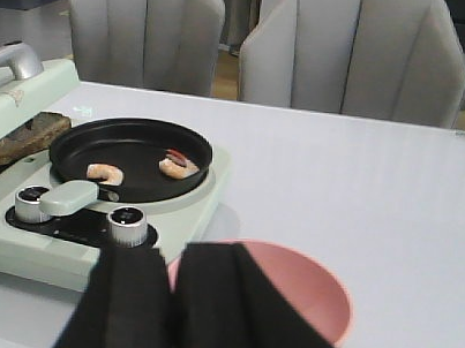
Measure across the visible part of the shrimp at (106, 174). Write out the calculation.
True size ~ 3.5 cm
Edge pixels: (87, 174), (122, 174)
Size in pixels = 122 - 87 = 35 px
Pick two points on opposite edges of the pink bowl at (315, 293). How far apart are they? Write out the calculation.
True size ~ 9.3 cm
Edge pixels: (255, 239), (348, 324)
Size in pixels = sqrt((348 - 255)**2 + (324 - 239)**2) = 126 px
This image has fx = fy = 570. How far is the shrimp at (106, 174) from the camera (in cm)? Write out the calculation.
Distance = focal length * true size / size in pixels = 570 * 3.5 / 35 = 57.0 cm
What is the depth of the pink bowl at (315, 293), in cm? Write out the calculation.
Distance = focal length * true size / size in pixels = 570 * 9.3 / 126 = 42.1 cm
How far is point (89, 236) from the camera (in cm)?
45.6
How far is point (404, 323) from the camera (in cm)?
46.8
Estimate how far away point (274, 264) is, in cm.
45.3
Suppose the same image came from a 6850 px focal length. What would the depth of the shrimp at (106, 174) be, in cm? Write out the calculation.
Distance = focal length * true size / size in pixels = 6850 * 3.5 / 35 = 685.0 cm
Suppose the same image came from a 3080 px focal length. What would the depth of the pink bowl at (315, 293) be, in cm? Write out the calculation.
Distance = focal length * true size / size in pixels = 3080 * 9.3 / 126 = 227.3 cm
